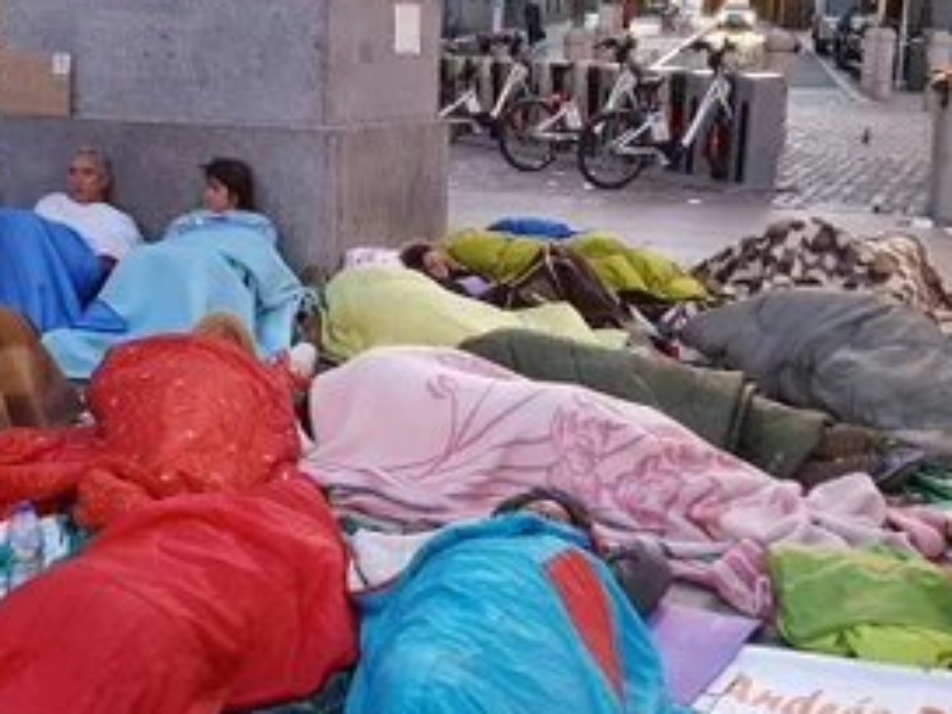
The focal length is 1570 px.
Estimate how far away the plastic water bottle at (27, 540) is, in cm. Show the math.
Opposite edges: (23, 502), (25, 581)
Physical span ≈ 19.0 cm
Apparent span = √((25 − 23)² + (581 − 502)²) = 79 px
Distance from the camera = focal length × physical span ÷ apparent span = 1570 × 19.0 ÷ 79 = 377.6 cm
